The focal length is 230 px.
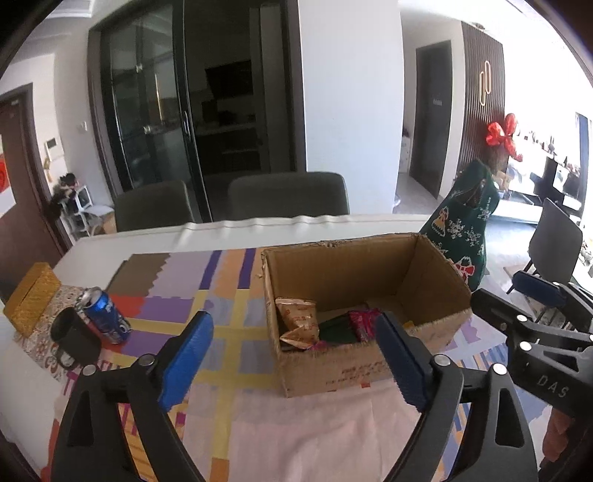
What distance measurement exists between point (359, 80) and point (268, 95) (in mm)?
580

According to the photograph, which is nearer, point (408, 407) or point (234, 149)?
point (408, 407)

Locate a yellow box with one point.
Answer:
[32,299]

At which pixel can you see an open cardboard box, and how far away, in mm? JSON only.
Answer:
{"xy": [365, 367], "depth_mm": 220}

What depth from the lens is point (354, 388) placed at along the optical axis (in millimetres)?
270

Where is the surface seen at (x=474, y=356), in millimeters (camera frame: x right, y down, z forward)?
(309, 179, 267)

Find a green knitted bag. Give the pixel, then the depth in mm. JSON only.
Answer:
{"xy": [465, 226], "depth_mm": 324}

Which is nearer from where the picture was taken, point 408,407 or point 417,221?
point 408,407

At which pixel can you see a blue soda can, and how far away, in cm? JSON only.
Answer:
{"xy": [106, 315], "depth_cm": 28.2}

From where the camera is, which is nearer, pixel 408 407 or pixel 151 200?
pixel 408 407

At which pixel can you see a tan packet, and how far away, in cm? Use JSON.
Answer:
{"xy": [298, 321], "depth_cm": 30.4}

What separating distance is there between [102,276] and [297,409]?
61.9cm

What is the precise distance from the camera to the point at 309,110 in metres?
1.080

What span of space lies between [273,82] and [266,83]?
5.7 centimetres

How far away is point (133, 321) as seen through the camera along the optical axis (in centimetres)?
36.6

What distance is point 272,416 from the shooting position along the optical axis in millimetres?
243

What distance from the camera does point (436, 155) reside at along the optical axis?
252.0cm

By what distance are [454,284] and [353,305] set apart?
0.182 meters

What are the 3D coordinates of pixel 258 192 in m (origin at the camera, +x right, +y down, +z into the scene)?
(-0.105, -0.179, 0.660)

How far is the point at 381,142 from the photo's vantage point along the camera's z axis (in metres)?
1.186

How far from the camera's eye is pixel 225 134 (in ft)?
9.305

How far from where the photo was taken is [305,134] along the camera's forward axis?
1166 millimetres

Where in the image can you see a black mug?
(76, 343)
